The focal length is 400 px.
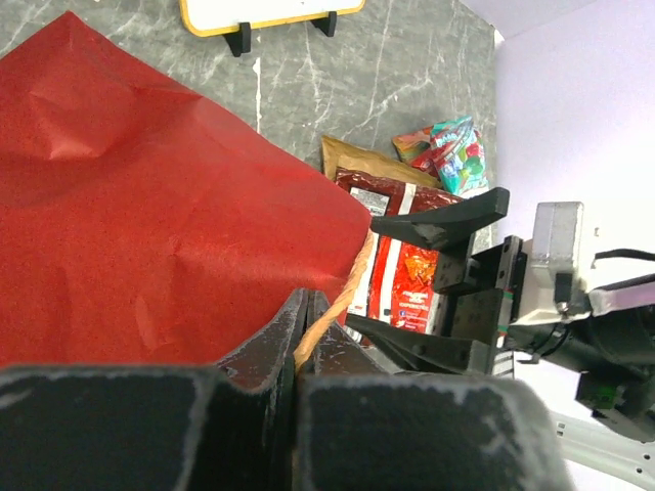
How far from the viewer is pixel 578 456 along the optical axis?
2.579ft

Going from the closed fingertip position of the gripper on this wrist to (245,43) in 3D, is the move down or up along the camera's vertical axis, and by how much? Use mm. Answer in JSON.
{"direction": "up", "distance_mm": 249}

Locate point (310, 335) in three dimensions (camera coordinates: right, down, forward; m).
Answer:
(-0.004, 0.021, 0.099)

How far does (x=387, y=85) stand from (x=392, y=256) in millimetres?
295

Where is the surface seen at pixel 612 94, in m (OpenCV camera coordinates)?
(0.544, -0.293, 0.753)

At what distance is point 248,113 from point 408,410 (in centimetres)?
49.3

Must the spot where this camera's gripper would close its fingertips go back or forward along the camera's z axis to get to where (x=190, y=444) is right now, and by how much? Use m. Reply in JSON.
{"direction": "back", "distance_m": 0.115}

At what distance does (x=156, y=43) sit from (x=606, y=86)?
2.635ft

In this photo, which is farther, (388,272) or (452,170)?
(452,170)

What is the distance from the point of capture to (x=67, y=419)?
32mm

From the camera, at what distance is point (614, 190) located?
2.455ft

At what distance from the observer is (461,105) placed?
78.8cm

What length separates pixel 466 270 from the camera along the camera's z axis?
0.290 meters

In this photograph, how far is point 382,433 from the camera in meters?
0.032

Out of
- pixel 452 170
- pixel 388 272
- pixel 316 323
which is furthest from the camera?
pixel 452 170

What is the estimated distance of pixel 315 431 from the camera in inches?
1.25

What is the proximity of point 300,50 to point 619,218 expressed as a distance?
65.3cm

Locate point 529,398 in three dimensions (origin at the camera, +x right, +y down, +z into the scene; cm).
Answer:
(1.8, 1.3, 3.5)

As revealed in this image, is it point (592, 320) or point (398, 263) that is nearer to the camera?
point (592, 320)

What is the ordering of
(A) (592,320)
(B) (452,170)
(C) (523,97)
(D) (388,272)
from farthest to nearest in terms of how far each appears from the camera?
(C) (523,97) → (B) (452,170) → (D) (388,272) → (A) (592,320)

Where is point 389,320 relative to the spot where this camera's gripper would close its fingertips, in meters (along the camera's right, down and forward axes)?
(0.081, 0.076, 0.374)

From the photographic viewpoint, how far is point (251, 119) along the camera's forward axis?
1.591ft

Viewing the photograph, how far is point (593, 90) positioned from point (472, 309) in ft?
2.457

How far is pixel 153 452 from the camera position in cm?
3.1

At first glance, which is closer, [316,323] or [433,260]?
[316,323]

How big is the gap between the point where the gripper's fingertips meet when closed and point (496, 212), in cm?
17.8

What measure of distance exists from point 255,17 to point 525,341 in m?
0.432
